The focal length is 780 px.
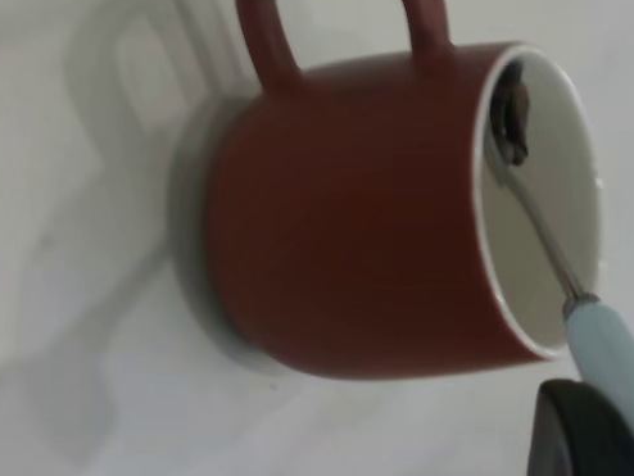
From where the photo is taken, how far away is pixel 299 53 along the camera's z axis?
0.866ft

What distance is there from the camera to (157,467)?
0.21 m

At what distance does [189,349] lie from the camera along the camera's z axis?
0.712ft

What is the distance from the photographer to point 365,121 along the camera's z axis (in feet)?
0.61

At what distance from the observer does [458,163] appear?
170 millimetres

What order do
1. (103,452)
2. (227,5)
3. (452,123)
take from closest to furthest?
(452,123), (103,452), (227,5)

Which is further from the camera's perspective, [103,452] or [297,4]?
[297,4]

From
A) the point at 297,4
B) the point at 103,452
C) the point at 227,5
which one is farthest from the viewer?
the point at 297,4

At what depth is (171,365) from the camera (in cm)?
21.2

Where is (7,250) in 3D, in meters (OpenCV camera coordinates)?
(-0.070, 0.003, 0.179)

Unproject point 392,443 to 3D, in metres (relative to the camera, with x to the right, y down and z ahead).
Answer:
(0.028, 0.077, 0.291)

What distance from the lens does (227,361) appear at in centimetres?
22.8

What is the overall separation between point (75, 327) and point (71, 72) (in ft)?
0.20

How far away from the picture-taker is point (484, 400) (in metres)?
0.35

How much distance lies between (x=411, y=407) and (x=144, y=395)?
0.13 m

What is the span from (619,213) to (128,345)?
40.0 centimetres

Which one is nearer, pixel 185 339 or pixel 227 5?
pixel 185 339

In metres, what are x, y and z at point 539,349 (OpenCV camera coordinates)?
(0.052, 0.026, 0.184)

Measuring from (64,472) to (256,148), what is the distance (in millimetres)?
92

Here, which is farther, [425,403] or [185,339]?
[425,403]

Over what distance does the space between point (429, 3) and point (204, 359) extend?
11.2 cm

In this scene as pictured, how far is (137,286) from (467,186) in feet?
0.30

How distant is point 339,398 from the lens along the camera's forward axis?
268 mm
